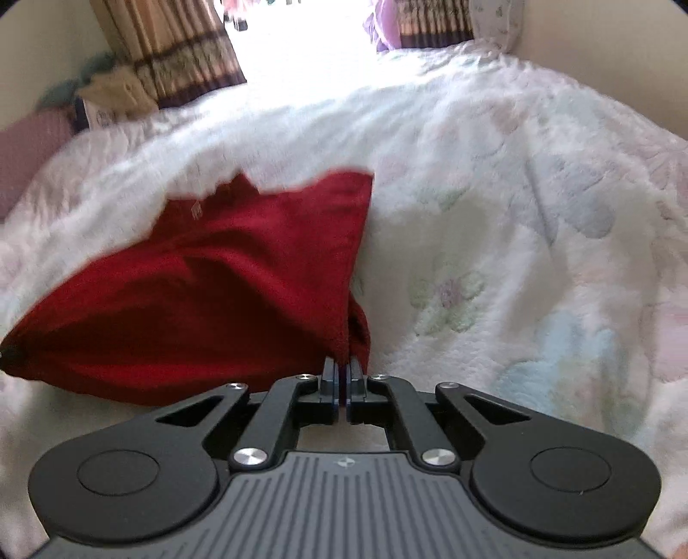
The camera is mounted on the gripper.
| the spot at (218,127) distance from the spot at (573,183) (meters) | 0.789 |
| the blanket located at (516,215) to the spot at (361,386) straight line (meters) | 0.244 |
| more distant of the spot at (549,81) / the spot at (191,386) | spot at (549,81) |
